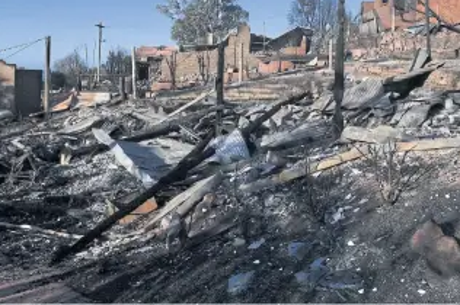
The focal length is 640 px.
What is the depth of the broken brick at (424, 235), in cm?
477.0
